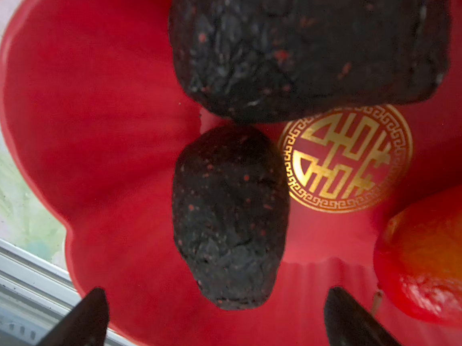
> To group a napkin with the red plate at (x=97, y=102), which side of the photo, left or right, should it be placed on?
left
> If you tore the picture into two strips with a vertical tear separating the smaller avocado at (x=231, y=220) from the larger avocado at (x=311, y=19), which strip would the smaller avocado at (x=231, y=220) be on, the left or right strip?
left
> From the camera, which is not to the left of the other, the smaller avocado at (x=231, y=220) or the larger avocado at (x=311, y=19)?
the larger avocado
